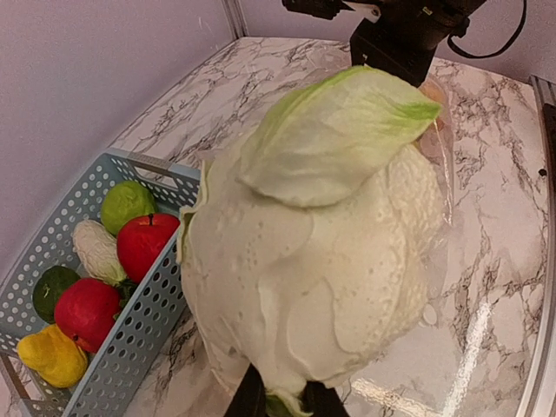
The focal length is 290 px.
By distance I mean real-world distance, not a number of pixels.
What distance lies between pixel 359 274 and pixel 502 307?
0.25 meters

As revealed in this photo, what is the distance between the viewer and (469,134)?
1.114 ft

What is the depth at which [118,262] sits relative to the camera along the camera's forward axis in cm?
26.9

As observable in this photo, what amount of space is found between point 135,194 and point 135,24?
422 mm

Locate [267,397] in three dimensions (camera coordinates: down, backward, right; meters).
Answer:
(0.050, -0.070, -0.004)

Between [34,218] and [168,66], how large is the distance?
437 millimetres

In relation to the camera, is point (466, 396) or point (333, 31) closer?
point (466, 396)

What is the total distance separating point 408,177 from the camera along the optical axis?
82mm

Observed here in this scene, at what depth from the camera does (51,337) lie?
0.22 m

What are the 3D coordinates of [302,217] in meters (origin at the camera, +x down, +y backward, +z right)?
(0.001, -0.075, 0.005)

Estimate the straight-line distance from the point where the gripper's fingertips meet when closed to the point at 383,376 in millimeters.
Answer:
164

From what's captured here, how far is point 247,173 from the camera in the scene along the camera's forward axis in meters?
0.08

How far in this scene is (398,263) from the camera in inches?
2.74

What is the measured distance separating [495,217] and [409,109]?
0.27 m

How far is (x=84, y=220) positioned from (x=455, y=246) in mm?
432

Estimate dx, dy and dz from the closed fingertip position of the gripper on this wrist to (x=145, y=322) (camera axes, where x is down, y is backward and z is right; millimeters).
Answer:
(41, -131, -120)

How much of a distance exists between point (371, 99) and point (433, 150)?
0.31 meters

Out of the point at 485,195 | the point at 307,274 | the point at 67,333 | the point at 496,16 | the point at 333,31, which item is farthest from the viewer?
the point at 333,31

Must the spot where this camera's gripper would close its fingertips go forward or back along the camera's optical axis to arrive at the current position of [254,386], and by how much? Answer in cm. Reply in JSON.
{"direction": "back", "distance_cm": 2.2}

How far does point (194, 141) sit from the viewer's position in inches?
17.24

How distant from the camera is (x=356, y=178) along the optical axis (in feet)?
0.25

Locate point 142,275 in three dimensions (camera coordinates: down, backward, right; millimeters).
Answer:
(55, -242, -128)

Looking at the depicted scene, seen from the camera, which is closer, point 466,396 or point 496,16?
point 466,396

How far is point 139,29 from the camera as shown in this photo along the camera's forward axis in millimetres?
480

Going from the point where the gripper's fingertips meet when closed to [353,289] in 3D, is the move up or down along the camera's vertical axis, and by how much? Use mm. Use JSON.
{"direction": "up", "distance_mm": 35}

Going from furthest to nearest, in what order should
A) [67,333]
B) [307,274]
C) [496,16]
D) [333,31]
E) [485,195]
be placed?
[333,31] > [496,16] > [485,195] > [67,333] > [307,274]

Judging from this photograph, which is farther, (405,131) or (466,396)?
(466,396)
